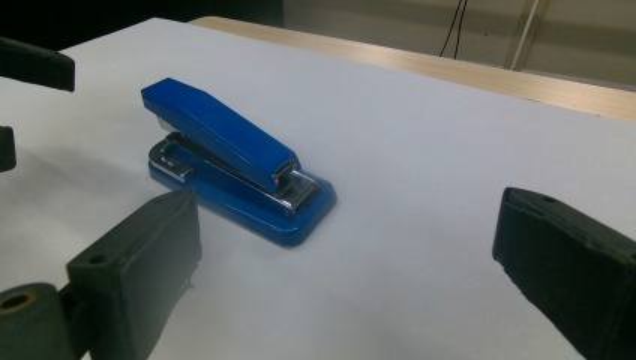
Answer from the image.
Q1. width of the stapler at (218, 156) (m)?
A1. Best guess: 0.058m.

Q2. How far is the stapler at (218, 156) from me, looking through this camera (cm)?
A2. 20.0cm from the camera.

